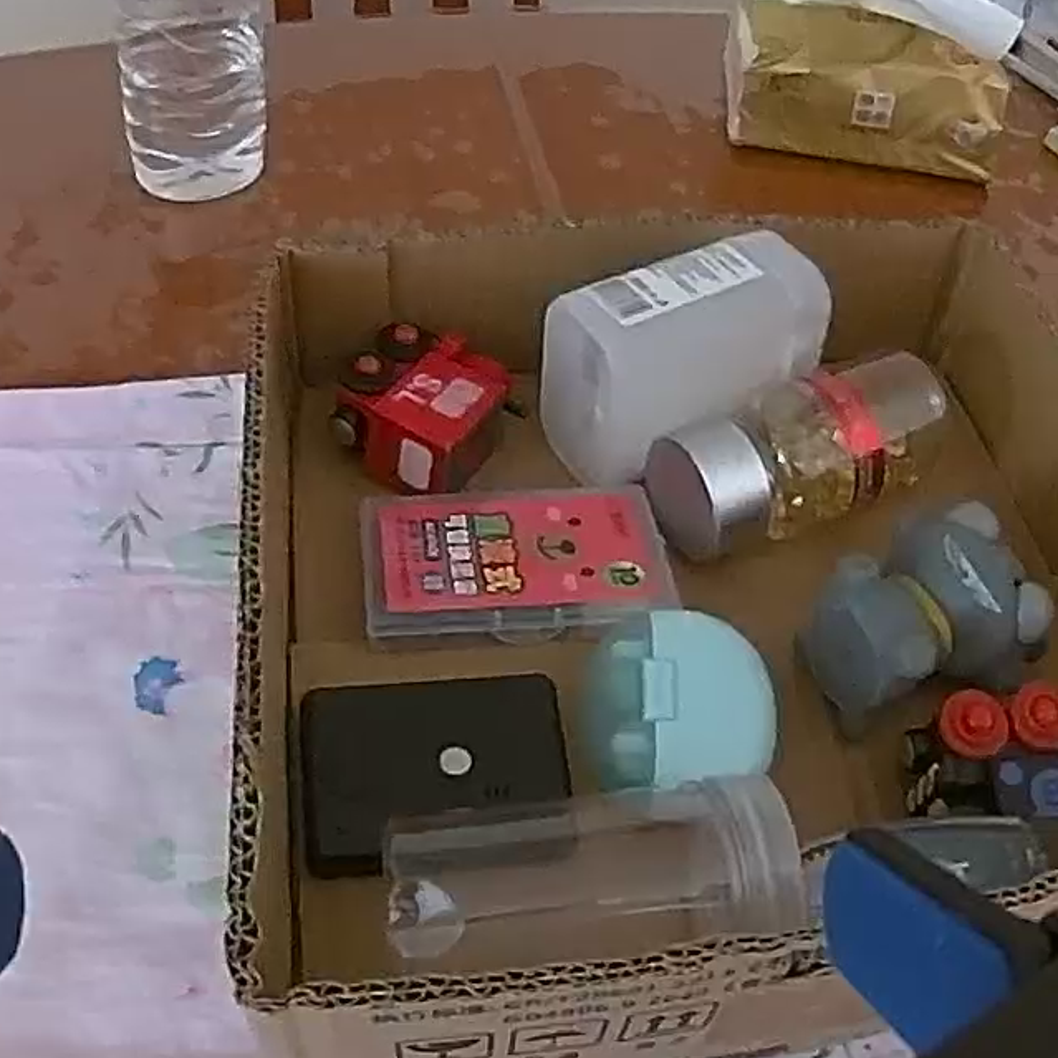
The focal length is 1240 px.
**Question:** Where is the red toy relative to the pill jar in the image, left or right? Answer in JSON.
**Answer:** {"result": "left"}

**Question:** Is the pill jar to the left or right of the red card case at (515, 570) in the image? Answer in JSON.
**Answer:** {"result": "right"}

**Question:** To put the black box at (429, 767) where the shallow cardboard box at (264, 659) is, should it go right or left in the photo? Answer in JSON.
**Answer:** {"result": "left"}

